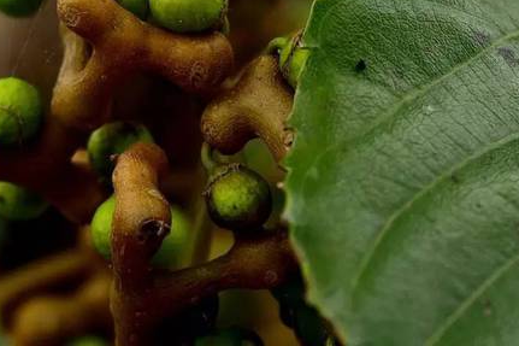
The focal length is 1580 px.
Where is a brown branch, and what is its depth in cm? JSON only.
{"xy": [122, 47], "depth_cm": 14.7}
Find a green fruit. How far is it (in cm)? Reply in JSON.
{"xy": [165, 246], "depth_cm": 15.1}
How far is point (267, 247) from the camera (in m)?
0.145
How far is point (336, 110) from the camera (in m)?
0.144
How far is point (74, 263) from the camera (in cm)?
20.1
